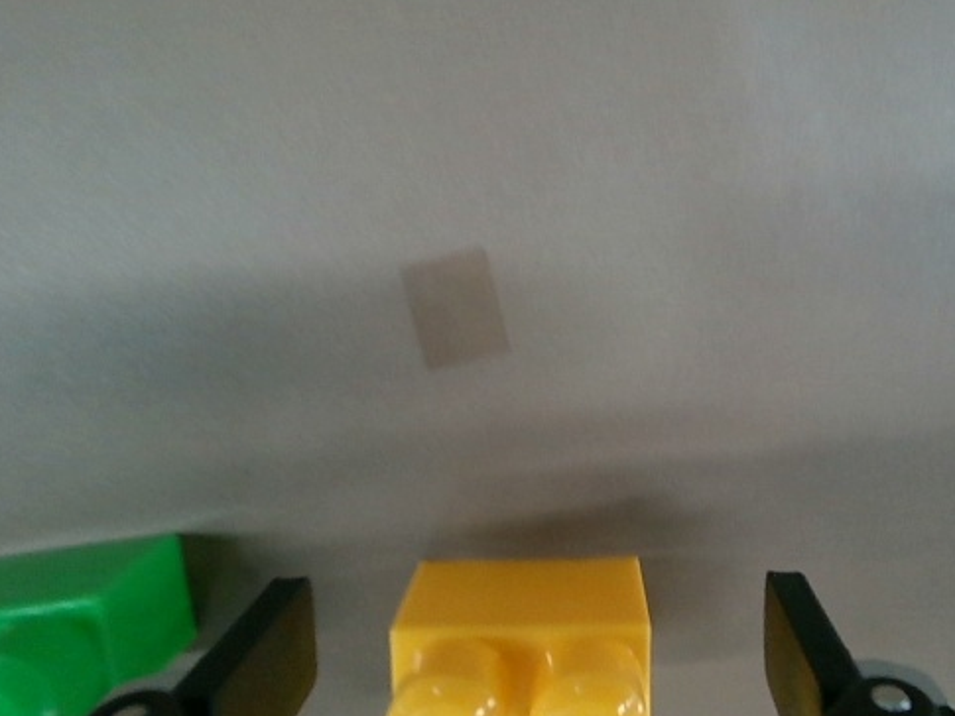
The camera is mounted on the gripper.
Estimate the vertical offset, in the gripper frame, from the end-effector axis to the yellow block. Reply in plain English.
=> Should be 0.022m down.
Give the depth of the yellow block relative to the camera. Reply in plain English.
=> 0.180m.
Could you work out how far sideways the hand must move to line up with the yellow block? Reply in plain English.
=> Estimate: 0.008m to the left.
